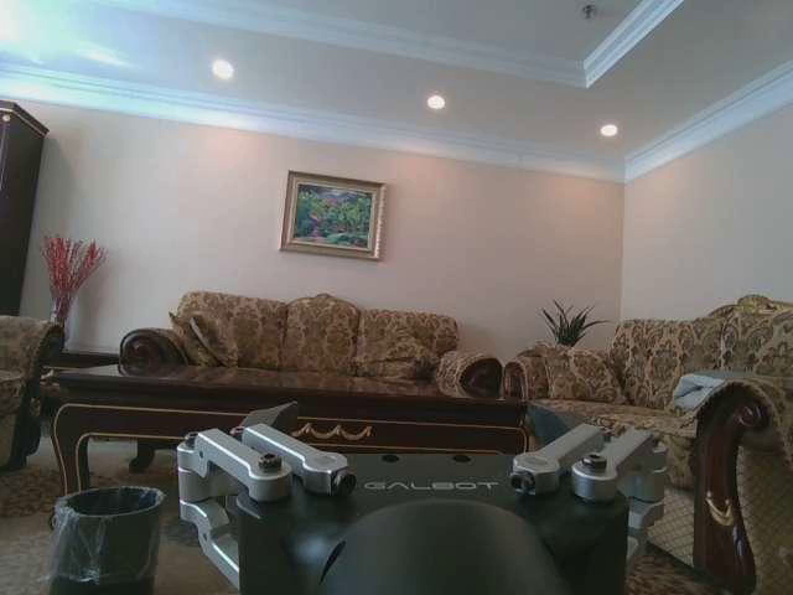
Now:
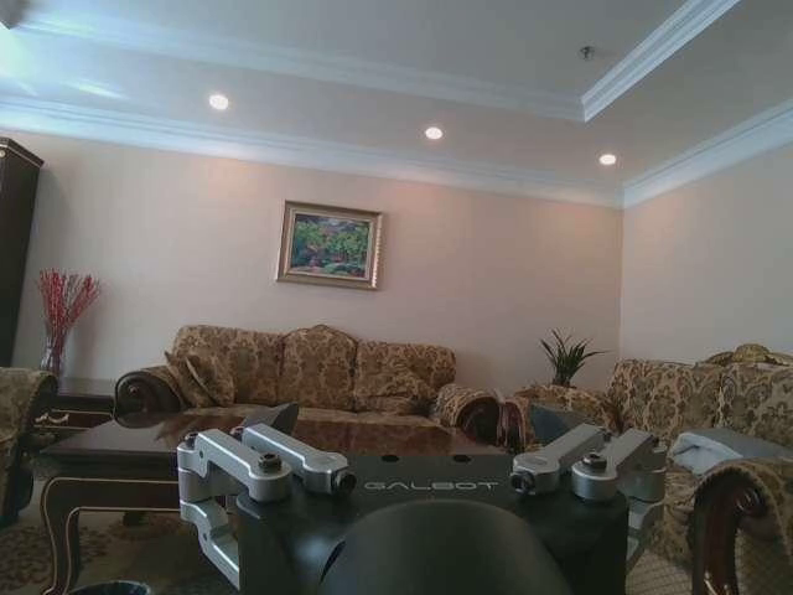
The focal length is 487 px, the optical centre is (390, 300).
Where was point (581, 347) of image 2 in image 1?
[582, 317]
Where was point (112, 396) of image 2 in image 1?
[117, 353]
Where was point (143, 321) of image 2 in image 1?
[147, 289]
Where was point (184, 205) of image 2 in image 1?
[187, 174]
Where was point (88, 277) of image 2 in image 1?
[92, 244]
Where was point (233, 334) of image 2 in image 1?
[237, 300]
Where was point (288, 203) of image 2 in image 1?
[291, 174]
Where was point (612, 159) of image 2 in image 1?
[613, 130]
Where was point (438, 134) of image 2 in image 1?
[440, 103]
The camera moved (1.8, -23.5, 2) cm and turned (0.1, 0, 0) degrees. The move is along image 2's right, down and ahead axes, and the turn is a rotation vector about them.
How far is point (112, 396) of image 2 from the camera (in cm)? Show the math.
In image 1: (117, 353)
Lens distortion: small
Without the rotation = (117, 353) rotated by (-0.1, 0, 0) degrees = (117, 354)
Disparity in y = 354 - 396 = -42 px
Pixels from centre = 354 - 300 = 54 px
Depth = (focal length × move down - pixels from centre × move ahead) / disparity = (487 × (-23.5) - 54 × 2) / (-42) = (-11444.5 - 108) / (-42) = -11552.5 / (-42) = 275.1 cm
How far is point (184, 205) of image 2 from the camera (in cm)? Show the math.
In image 1: (187, 174)
Lens distortion: small
Without the rotation = (187, 174) rotated by (-0.1, 0, 0) degrees = (187, 175)
Disparity in y = 175 - 205 = -30 px
Pixels from centre = 175 - 300 = -125 px
Depth = (focal length × move down - pixels from centre × move ahead) / disparity = (487 × (-23.5) - (-125) × 2) / (-30) = (-11444.5 - (-250)) / (-30) = -11194.5 / (-30) = 373.1 cm
